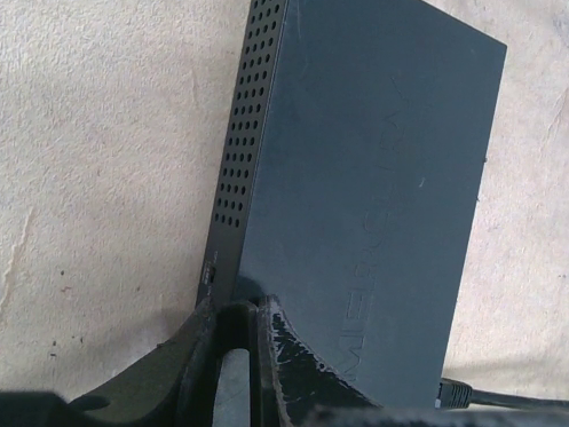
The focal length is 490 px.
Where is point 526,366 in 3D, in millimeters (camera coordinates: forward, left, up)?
(273, -133, -85)

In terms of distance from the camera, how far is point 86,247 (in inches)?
5.69

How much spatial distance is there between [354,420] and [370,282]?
13.6 centimetres

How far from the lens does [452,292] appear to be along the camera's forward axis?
0.192 m

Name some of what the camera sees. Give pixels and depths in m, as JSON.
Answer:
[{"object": "switch", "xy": [370, 161], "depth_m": 0.163}]

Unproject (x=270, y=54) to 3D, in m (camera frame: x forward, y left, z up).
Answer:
(0.145, 0.004, 0.047)

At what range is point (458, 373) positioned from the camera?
0.242 metres

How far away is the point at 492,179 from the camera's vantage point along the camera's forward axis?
23.9cm

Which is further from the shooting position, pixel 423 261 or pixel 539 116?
pixel 539 116

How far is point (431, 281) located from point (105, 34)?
0.455 feet

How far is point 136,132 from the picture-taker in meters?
0.149

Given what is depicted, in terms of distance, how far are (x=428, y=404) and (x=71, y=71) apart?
0.569 feet

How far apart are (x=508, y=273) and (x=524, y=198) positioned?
0.039 m

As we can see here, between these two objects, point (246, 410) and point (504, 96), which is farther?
point (504, 96)

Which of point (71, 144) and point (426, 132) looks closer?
point (71, 144)

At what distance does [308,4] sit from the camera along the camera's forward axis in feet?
0.479

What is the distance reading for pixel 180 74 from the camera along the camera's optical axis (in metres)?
0.154

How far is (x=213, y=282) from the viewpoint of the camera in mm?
155
